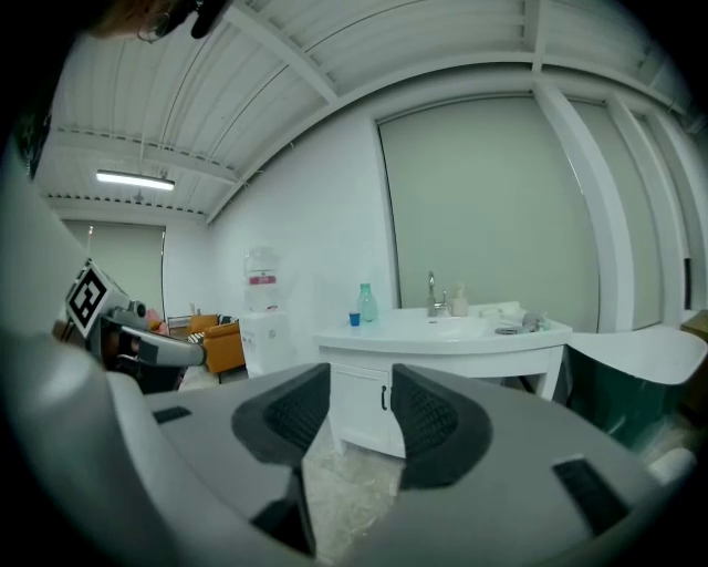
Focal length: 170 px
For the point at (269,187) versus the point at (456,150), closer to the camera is the point at (456,150).
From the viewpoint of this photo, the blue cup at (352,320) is 0.94 meters away.
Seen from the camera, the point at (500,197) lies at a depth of 0.86 meters.
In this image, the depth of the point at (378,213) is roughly 1.14 meters.
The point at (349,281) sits 1.26 meters from the camera.
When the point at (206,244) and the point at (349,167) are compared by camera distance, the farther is the point at (206,244).
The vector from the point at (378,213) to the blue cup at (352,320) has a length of 0.76 meters.
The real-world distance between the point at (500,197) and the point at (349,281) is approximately 1.25 meters.
